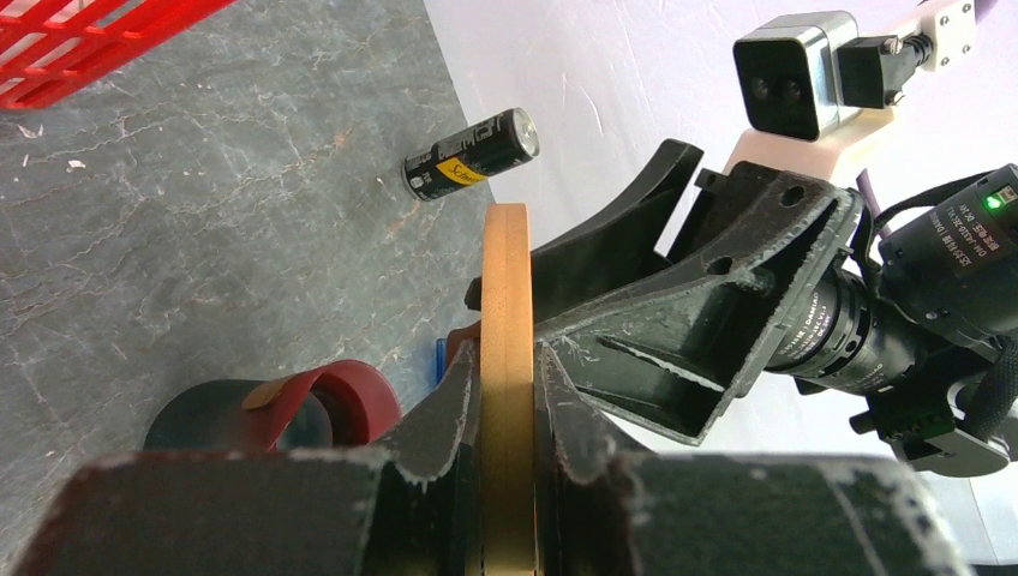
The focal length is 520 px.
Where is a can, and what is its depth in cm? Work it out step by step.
Position in the image: (492, 147)
Endpoints: (405, 184), (535, 128)
Span in pixels = sqrt((535 - 405)**2 + (184 - 128)**2) = 142 px
True span ~ 15.5 cm
Distance from the camera = focal length * true span / span in pixels = 520 * 15.5 / 142 = 56.8 cm
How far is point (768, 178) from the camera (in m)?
0.194
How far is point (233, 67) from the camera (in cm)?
42.3
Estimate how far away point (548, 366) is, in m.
0.119
